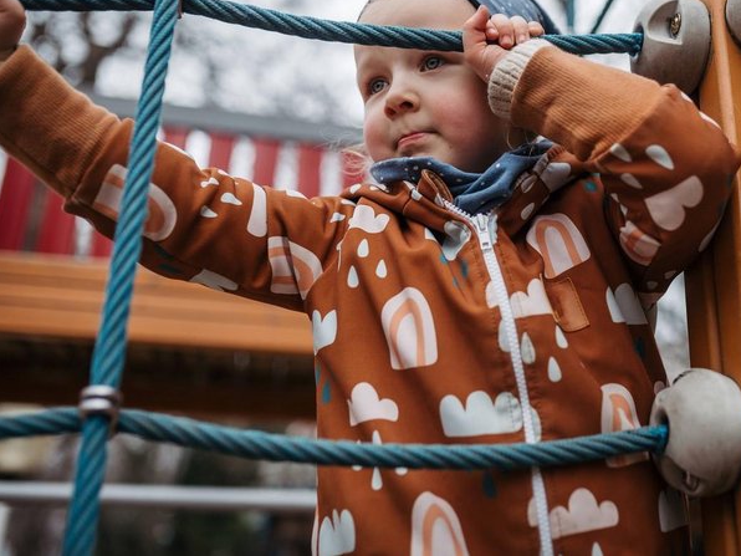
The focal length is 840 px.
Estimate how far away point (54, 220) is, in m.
2.693
